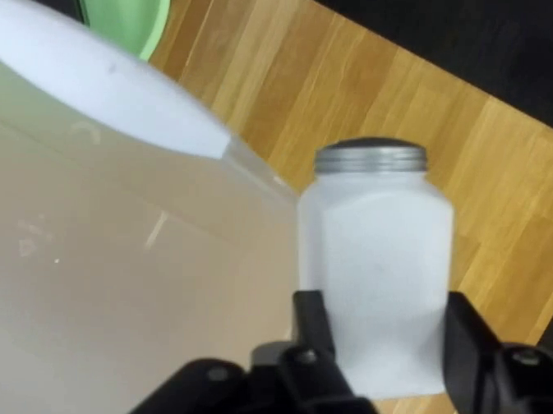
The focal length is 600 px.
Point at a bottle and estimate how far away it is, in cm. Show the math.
Location: (377, 249)
Opposite edges: (299, 269), (450, 269)
Apparent size = 450 - 299 = 151 px
Actual size ≈ 4.0 cm
Depth = focal length * actual size / apparent size = 600 * 4.0 / 151 = 15.9 cm
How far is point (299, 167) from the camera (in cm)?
46.0
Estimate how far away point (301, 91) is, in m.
0.445
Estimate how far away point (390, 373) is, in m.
0.159
